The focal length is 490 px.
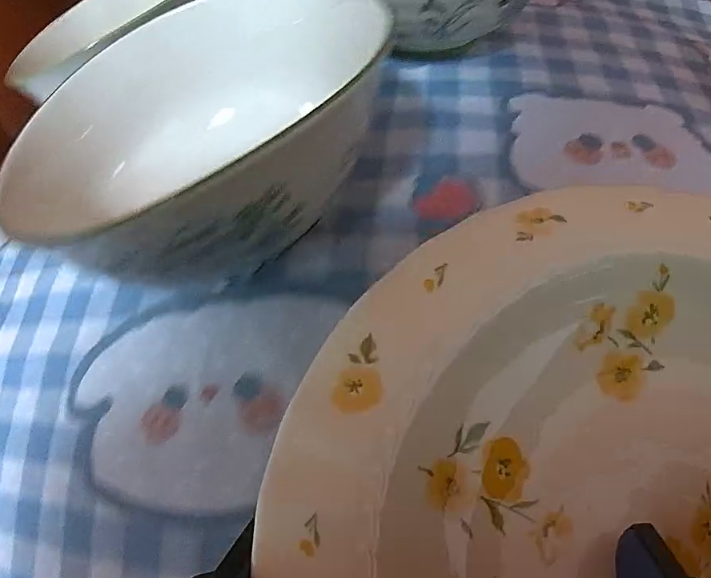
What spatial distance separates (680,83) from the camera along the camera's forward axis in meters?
0.207

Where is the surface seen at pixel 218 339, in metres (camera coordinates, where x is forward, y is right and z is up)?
(0.159, -0.046, -0.015)

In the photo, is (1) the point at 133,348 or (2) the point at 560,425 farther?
(1) the point at 133,348

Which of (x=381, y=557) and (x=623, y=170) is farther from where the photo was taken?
(x=623, y=170)

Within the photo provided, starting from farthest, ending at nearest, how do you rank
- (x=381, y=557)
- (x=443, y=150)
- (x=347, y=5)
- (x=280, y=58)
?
(x=443, y=150) > (x=280, y=58) > (x=347, y=5) > (x=381, y=557)

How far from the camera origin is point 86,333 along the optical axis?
0.174 m

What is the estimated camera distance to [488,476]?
4.05 inches

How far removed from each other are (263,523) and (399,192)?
0.421 feet

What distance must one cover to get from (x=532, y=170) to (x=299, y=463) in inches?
5.56

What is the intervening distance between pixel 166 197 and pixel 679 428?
135 millimetres

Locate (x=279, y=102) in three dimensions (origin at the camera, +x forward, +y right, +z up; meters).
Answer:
(0.164, -0.028, 0.066)

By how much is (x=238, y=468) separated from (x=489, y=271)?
8.9 centimetres

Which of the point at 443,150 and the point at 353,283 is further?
the point at 443,150

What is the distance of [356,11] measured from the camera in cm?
13.3

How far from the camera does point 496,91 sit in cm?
21.0

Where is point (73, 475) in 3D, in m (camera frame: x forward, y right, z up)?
(0.143, -0.102, -0.057)

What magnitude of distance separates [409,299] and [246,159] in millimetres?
47

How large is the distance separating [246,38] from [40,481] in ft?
0.563

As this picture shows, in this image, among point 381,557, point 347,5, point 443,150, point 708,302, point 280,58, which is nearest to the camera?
point 381,557

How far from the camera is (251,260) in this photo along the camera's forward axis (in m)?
0.131

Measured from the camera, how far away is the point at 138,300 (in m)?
0.176

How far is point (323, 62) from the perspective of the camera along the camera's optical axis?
0.147 meters

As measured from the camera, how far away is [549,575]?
9.5 cm
